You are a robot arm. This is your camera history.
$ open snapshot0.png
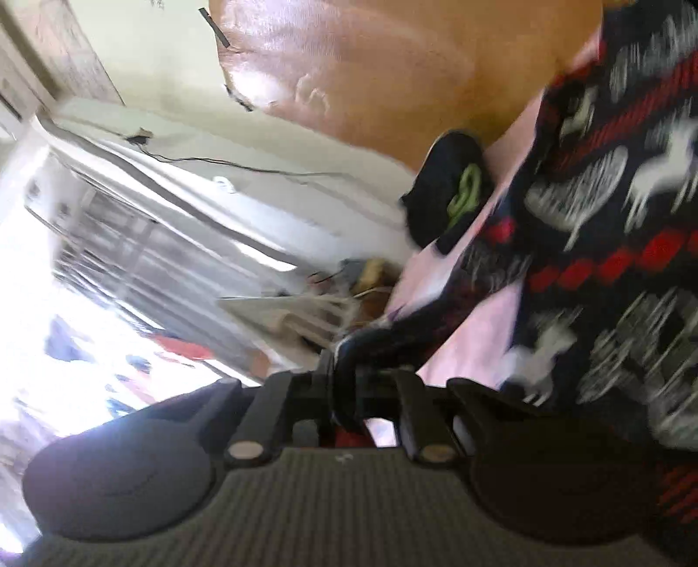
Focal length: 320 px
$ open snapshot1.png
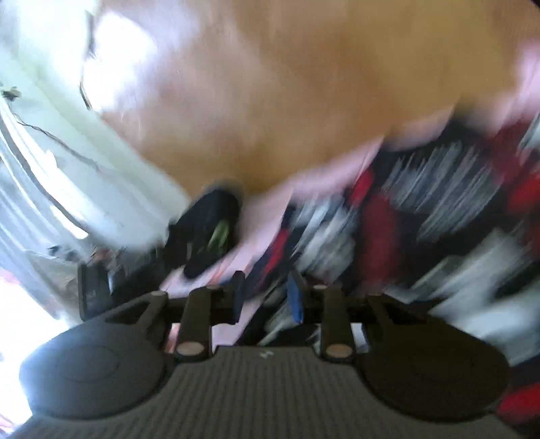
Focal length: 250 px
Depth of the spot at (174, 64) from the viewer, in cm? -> 30.9
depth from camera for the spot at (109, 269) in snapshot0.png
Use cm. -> 175.1
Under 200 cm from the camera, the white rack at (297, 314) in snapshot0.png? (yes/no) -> yes
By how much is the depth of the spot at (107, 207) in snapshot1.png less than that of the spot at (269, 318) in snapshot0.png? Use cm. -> 20.2
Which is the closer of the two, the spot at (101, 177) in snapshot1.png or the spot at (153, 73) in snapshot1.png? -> spot at (153, 73) in snapshot1.png
